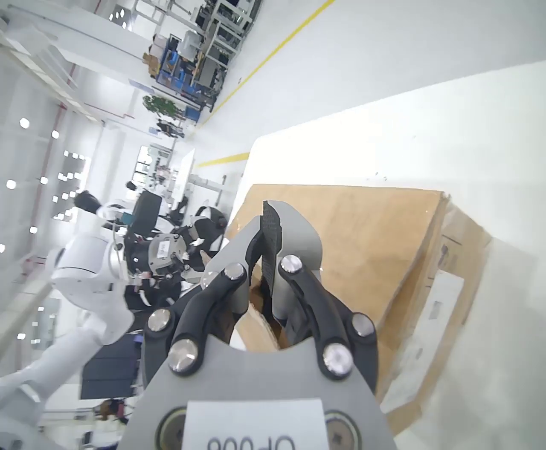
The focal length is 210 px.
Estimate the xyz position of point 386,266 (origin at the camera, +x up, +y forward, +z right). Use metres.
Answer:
(-0.036, 0.142, 0.085)

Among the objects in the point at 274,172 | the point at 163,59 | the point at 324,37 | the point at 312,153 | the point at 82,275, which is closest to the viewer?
the point at 82,275

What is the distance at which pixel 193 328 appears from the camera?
63 mm

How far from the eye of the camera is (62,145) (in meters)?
5.841

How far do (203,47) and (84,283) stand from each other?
220.52 inches

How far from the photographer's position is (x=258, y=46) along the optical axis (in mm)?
3092

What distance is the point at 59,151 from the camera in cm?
581.7

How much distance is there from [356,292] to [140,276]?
13.96 inches

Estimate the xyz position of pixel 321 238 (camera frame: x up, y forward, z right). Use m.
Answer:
(-0.022, 0.200, 0.053)

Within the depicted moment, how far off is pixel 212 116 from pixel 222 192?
8.889 feet

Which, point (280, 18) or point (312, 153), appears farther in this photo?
point (280, 18)

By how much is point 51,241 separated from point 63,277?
8425mm

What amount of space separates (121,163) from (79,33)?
3.396m

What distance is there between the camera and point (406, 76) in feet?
3.174

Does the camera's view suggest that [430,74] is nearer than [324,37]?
Yes

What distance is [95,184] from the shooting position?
6.165 meters

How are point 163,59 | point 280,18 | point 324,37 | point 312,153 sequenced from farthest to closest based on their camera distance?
1. point 163,59
2. point 280,18
3. point 324,37
4. point 312,153

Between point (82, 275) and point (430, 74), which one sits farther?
point (430, 74)

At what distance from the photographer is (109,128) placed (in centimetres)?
609.9

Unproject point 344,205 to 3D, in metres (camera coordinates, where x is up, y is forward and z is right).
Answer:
(0.010, 0.187, 0.071)

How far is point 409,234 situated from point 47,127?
901.0cm

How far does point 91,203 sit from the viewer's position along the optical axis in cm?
180.9

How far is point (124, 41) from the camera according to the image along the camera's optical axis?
4640 millimetres
